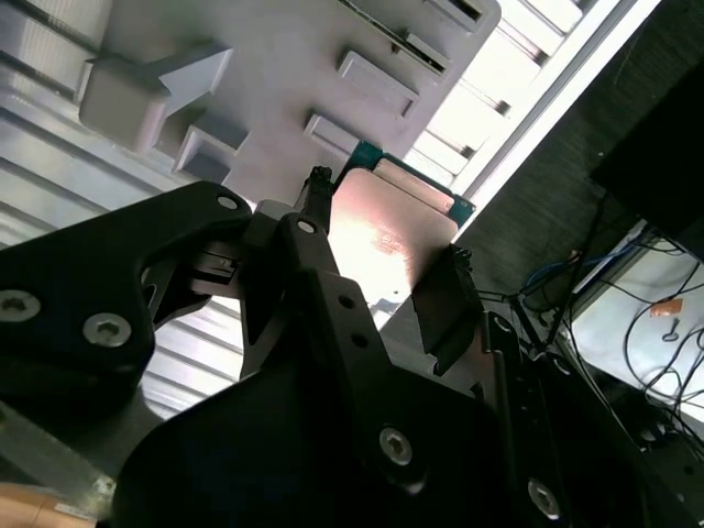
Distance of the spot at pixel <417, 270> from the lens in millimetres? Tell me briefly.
Close to 151 millimetres.
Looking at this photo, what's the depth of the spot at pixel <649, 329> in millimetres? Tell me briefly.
Around 1342 millimetres.
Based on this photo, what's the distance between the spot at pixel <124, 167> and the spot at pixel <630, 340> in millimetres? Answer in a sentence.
The distance is about 1516 millimetres.
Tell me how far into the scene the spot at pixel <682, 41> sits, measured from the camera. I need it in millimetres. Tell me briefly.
Close to 1051 millimetres.
